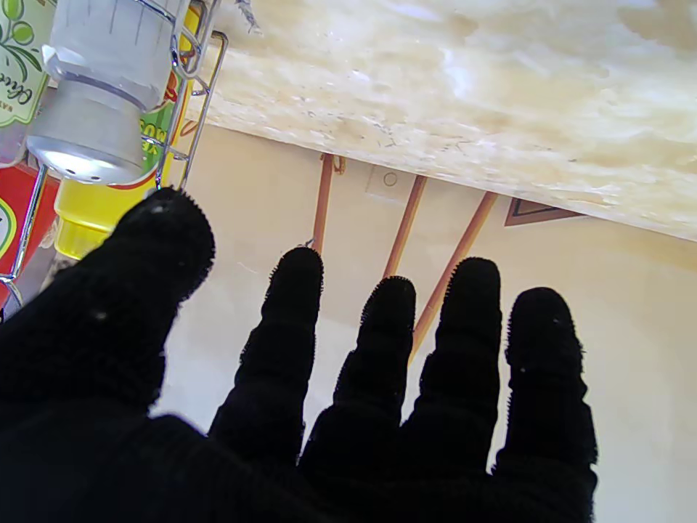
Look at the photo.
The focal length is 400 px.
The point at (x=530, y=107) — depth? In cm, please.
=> It's about 19.8cm away.
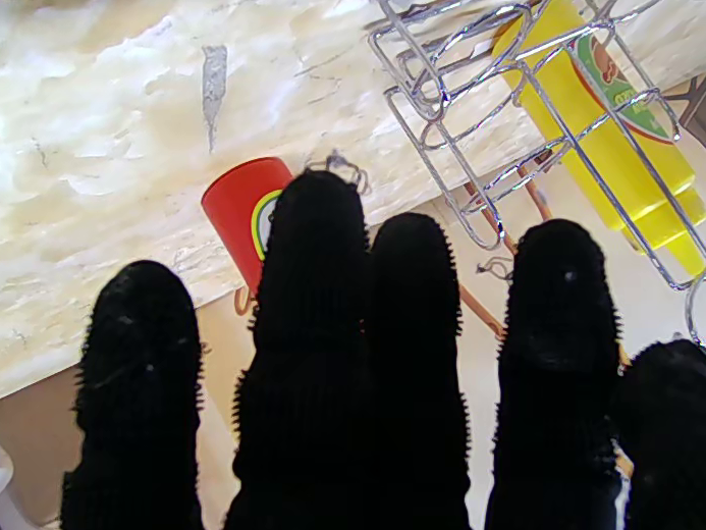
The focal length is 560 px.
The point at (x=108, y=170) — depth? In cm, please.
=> It's about 22.5cm away.
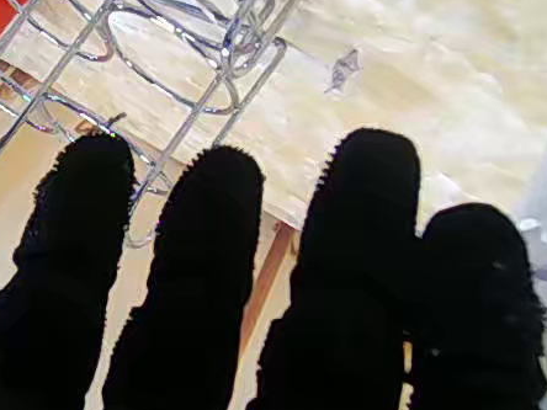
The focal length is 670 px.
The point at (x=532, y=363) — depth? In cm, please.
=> It's about 12.3cm away.
